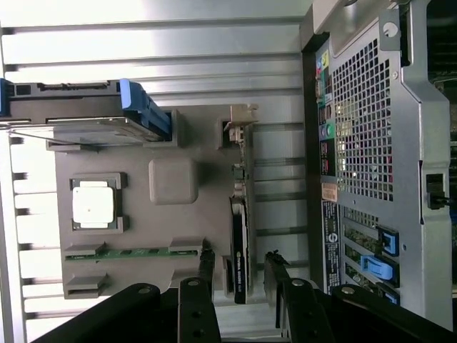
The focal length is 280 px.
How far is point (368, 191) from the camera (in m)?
0.209
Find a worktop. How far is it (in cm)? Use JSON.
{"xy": [143, 50], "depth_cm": 31.3}
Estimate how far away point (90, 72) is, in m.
0.313
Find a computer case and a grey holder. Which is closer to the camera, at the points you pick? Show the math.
Computer case: at (378, 143), depth ≈ 19.5 cm
Grey holder: at (171, 178), depth ≈ 17.2 cm
Comparison: 17.2 < 19.5
Answer: grey holder
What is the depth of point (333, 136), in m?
0.267
